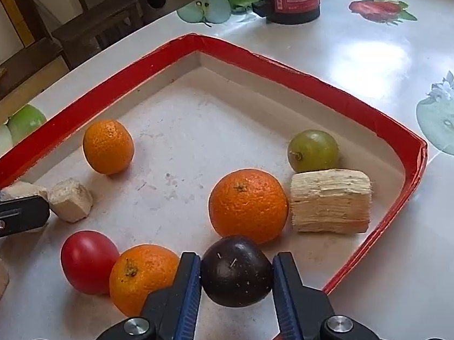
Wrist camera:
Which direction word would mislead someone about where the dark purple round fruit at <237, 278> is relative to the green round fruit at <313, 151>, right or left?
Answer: Right.
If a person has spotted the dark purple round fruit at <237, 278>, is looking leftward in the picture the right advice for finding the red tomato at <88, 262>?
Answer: Yes.
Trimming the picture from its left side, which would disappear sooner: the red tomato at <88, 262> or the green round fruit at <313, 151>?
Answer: The red tomato.
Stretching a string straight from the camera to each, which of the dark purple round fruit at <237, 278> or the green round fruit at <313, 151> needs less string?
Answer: The dark purple round fruit.
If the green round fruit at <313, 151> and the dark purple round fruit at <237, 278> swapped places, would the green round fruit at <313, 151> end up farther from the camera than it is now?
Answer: No.
